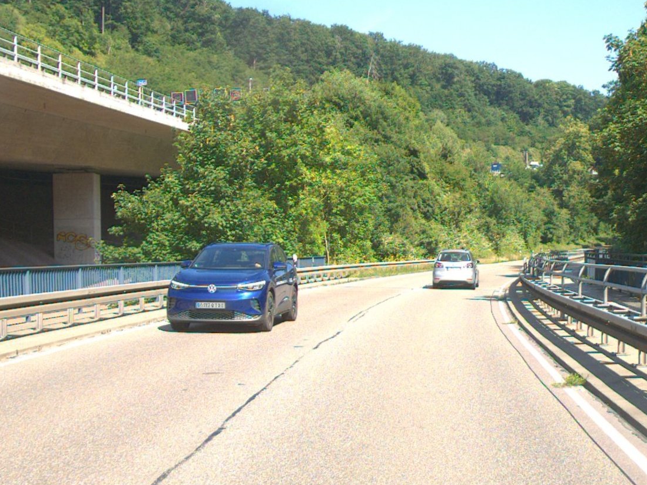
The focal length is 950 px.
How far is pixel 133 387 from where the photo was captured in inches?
414

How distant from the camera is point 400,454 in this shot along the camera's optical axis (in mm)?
7000

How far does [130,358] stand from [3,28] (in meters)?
28.1

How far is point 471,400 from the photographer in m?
9.45

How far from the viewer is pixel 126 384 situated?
1070 centimetres

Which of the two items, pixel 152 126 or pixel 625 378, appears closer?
pixel 625 378

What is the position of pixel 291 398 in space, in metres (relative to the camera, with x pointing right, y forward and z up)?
(-0.32, 9.74, -1.51)

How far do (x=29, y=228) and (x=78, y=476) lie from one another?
59.4m

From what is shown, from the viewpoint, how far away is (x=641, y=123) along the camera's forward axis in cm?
2443

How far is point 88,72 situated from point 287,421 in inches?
1637

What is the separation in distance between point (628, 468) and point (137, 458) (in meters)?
3.50

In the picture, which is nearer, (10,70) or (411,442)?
(411,442)

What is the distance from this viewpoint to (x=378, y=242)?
78.0 metres

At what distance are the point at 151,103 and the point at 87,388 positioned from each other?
48918mm

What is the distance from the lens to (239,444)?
7.53 metres

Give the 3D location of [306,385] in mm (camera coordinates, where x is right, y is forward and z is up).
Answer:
(-182, 10590, -1509)

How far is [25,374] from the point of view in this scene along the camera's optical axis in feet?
37.6

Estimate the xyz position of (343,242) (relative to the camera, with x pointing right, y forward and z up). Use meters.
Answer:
(1.24, 58.79, -0.02)

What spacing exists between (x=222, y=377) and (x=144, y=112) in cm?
4619

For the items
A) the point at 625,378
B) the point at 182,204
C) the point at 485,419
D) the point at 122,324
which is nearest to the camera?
the point at 485,419

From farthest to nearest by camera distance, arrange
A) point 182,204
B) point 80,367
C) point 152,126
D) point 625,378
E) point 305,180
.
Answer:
point 152,126 → point 305,180 → point 182,204 → point 80,367 → point 625,378

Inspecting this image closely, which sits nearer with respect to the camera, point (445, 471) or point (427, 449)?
point (445, 471)

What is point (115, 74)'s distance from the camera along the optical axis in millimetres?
51157
